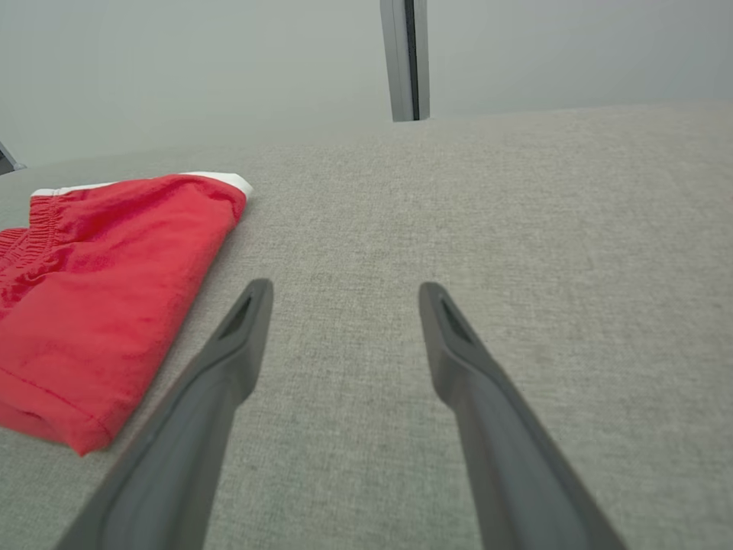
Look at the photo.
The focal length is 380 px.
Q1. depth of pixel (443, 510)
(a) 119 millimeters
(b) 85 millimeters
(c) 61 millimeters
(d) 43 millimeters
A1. a

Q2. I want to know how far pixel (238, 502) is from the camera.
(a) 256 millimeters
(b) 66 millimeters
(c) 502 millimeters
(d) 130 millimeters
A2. d

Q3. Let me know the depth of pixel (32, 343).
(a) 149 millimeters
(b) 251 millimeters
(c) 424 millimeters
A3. a

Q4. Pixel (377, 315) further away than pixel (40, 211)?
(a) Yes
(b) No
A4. b

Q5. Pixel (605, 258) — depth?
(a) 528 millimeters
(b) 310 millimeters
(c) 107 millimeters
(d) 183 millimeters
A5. d

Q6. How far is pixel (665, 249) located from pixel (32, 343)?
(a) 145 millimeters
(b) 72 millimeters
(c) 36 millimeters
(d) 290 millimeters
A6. d

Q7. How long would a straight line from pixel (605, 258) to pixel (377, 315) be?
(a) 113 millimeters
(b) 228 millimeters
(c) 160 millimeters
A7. a

